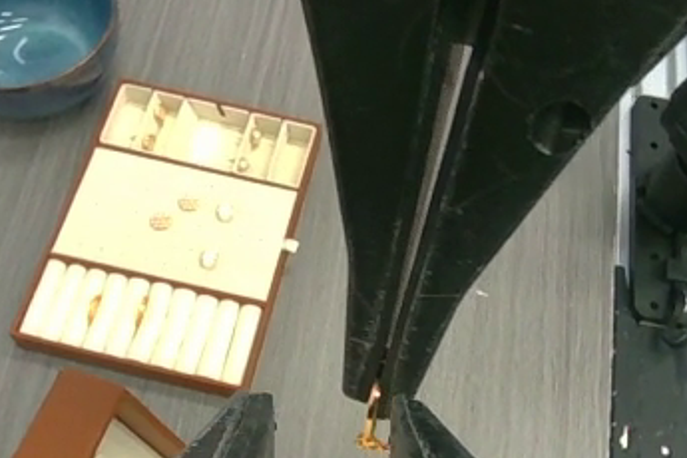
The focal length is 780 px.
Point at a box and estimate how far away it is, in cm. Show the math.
Location: (156, 281)
Opposite edges: (67, 208), (282, 264)
Span in pixels = sqrt((282 - 67)^2 + (264 - 208)^2) = 222 px
Actual span ≈ 15.3 cm
Distance = focal length * actual span / span in pixels = 780 * 15.3 / 222 = 53.8 cm
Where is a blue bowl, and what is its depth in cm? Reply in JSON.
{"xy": [14, 16], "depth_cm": 58.9}
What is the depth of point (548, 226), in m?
0.587
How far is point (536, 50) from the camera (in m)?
0.098
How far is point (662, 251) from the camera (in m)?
0.576
